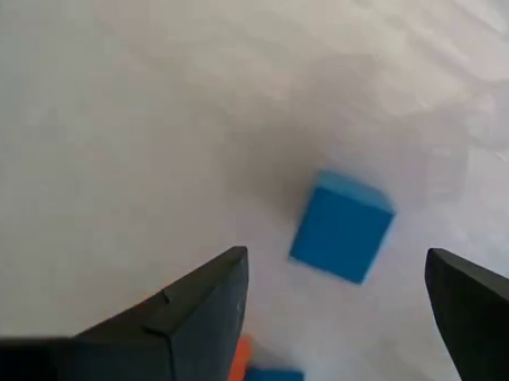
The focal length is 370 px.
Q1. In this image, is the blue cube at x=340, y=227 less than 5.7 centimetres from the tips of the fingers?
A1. Yes.

